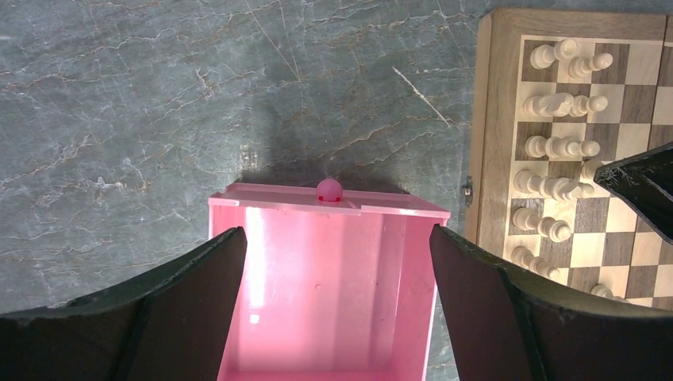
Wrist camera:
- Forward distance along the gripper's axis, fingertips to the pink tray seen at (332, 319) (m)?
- 0.022 meters
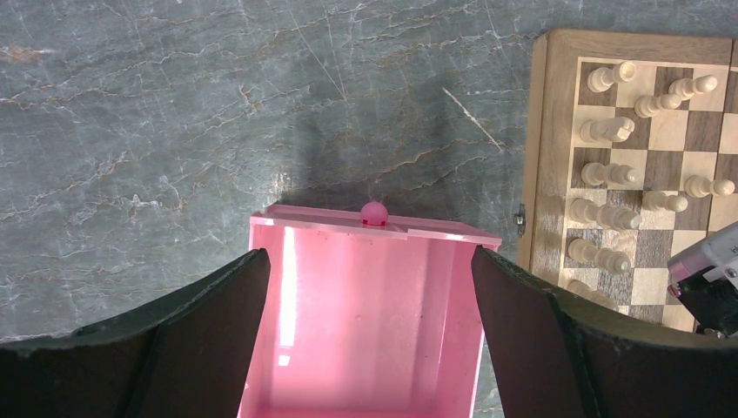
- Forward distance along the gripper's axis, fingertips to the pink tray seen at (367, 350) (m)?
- 0.024 meters
